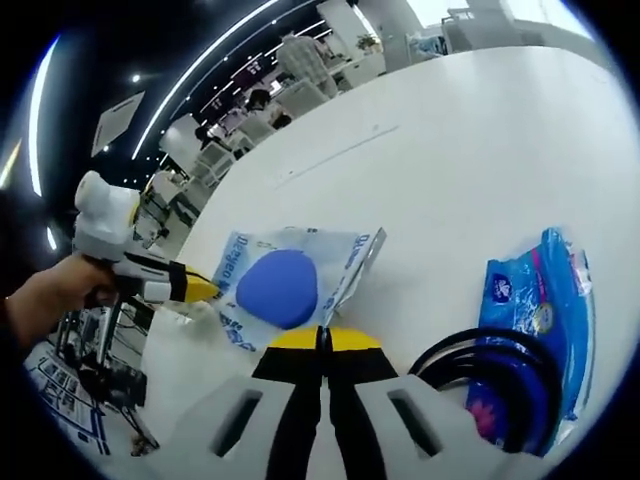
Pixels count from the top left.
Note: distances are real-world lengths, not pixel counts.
How far from the spot at pixel <425, 214> is the spot at pixel <446, 136>? -> roughly 0.15 m
Along the viewing direction, how far away is the spot at pixel <306, 338>? -> roughly 0.10 m
Camera-wise, the spot at pixel <168, 218> or the spot at pixel <425, 214>, which is closer? -> the spot at pixel <425, 214>
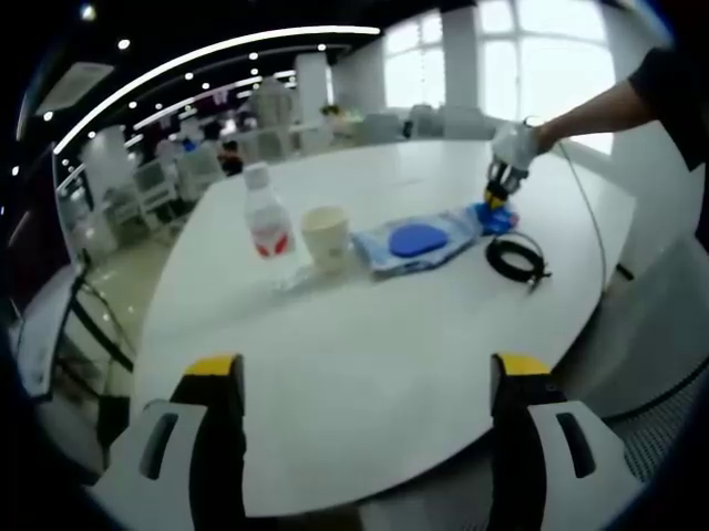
How far from the spot at pixel <285, 93> is the spot at pixel <377, 236>? -> roughly 2.58 m
Along the viewing direction, how far away is the spot at pixel <479, 266>? -> roughly 0.34 m
Camera-wise, the spot at pixel <237, 169> or the spot at pixel <473, 212>, which is closer? -> the spot at pixel <473, 212>
